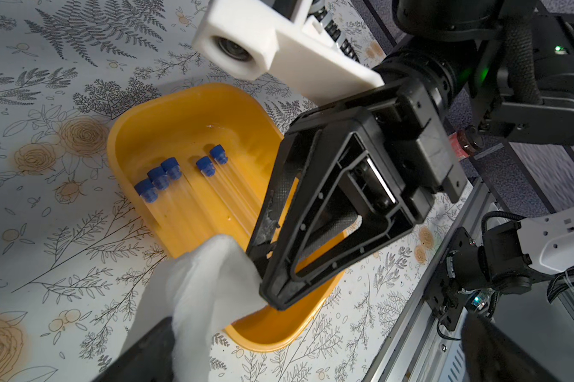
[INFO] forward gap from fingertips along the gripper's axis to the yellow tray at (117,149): 16cm
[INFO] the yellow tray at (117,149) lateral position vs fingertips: 17cm to the left
